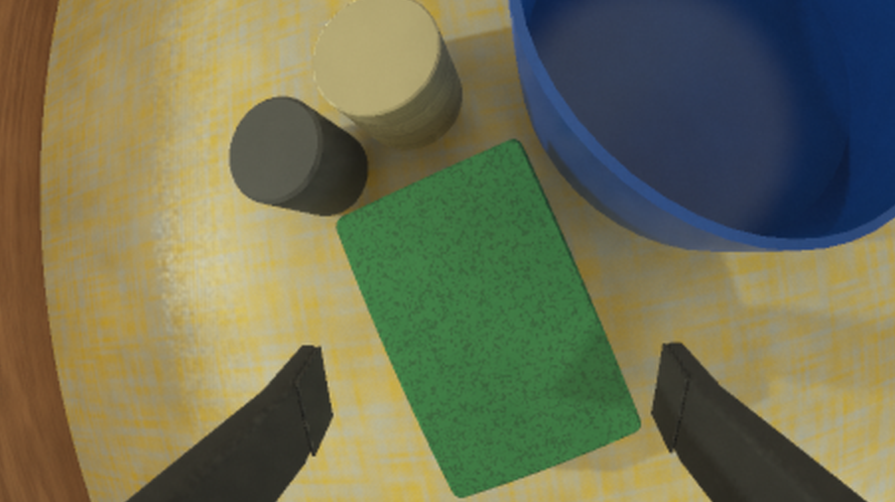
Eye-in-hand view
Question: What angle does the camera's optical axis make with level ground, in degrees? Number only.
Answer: 80

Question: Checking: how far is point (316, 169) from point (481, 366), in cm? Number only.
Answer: 8

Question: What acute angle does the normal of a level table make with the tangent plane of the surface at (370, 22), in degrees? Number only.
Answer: 90

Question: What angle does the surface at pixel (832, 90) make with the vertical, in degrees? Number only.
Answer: 90

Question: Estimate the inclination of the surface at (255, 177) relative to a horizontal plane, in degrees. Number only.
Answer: 0

